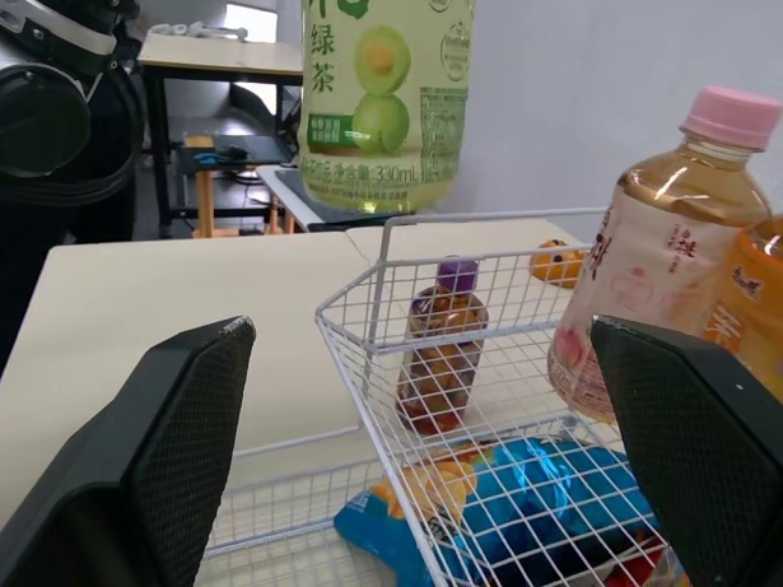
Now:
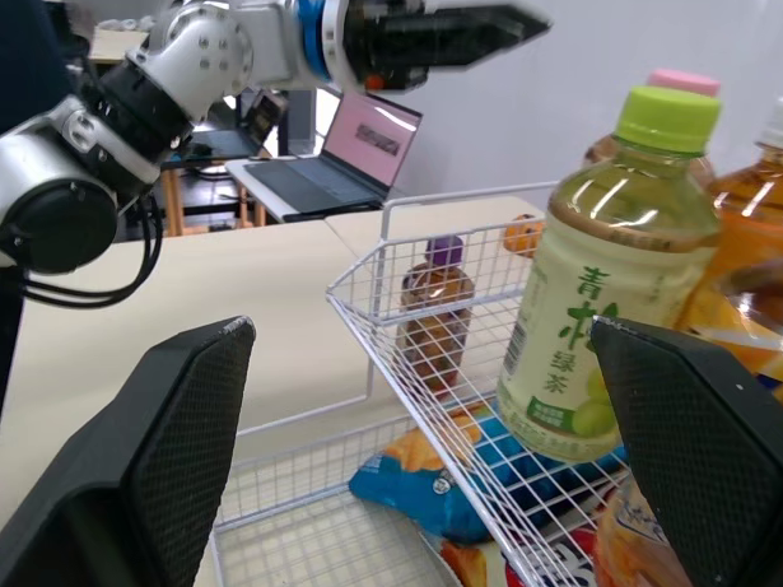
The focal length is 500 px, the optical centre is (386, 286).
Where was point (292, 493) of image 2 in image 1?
[272, 523]
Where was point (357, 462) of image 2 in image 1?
[344, 497]
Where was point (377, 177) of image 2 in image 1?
hidden
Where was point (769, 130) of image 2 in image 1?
out of view
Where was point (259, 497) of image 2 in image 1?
[236, 524]
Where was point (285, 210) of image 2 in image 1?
[311, 219]
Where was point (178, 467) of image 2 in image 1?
on the gripper
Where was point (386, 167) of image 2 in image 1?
hidden
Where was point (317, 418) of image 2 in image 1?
[310, 442]
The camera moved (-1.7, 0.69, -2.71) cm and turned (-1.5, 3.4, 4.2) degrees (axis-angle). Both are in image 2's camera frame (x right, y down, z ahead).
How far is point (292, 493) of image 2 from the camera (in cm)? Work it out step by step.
In image 1: (272, 523)
Lens distortion: small
Without the rotation = (272, 523) rotated by (1.5, -3.4, -4.2) degrees = (259, 519)
Disparity in x = 259 − 292 = -33 px
Pixels from centre = 259 − 386 = -127 px
Depth = (focal length × move right − pixels from centre × move ahead) ÷ disparity = (500 × (-1.7) − (-127) × (-2.71)) ÷ (-33) = (-850 − 344.17) ÷ (-33) = -1194.17 ÷ (-33) = 36.2 cm
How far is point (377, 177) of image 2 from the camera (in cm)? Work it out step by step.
In image 1: hidden, so can't triangulate
Depth ≈ 119.4 cm
